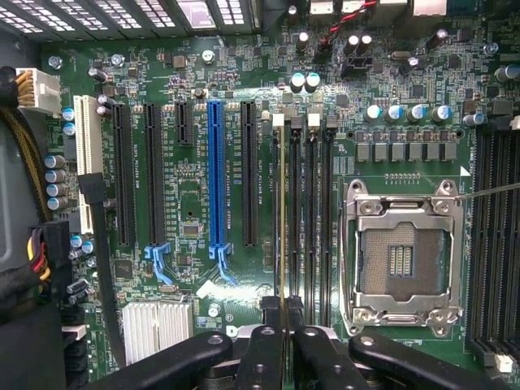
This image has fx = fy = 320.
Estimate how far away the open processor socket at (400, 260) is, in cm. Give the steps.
Real size ≈ 8.3 cm
Edges: (400, 325), (401, 195)
Size in the image = √((401 − 400)² + (325 − 195)²) = 130 px
Distance = focal length × real size ÷ size in the image = 320 × 8.3 ÷ 130 = 20.4 cm
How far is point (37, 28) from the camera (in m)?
0.186
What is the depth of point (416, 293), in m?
0.202
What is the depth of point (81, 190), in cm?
18.8
